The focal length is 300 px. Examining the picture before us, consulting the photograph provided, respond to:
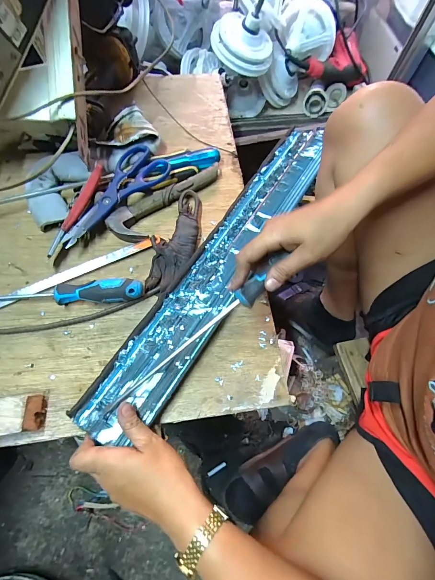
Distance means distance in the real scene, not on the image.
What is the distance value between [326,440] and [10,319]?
53.9cm

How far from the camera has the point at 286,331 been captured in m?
0.737

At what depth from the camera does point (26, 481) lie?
599 mm

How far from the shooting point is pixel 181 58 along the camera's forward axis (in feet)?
2.317

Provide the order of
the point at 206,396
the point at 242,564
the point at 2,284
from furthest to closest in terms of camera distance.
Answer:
the point at 2,284 > the point at 206,396 > the point at 242,564

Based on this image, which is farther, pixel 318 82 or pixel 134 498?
pixel 318 82

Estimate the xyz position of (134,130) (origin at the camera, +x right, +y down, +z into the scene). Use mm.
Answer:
(-137, -263, 487)

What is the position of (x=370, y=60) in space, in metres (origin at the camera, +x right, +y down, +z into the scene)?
(0.420, -0.628, 0.812)

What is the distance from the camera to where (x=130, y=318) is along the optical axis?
403mm

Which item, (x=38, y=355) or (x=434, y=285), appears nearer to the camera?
(x=434, y=285)

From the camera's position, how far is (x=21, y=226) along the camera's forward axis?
447 mm

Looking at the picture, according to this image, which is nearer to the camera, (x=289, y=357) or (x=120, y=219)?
(x=120, y=219)

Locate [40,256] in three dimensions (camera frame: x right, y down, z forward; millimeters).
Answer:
(-256, -48, 429)

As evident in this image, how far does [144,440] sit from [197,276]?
0.673 feet

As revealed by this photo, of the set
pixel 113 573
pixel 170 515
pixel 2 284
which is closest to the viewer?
pixel 170 515

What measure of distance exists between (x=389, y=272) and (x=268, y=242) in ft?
0.718

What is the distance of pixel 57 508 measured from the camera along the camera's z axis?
589 mm

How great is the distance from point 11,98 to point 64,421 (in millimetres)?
425

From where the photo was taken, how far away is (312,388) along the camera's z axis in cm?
64.6

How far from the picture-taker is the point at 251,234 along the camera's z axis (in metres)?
0.432

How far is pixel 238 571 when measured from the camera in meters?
0.239

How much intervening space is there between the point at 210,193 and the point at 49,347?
1.078ft

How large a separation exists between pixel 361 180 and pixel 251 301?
0.524 ft
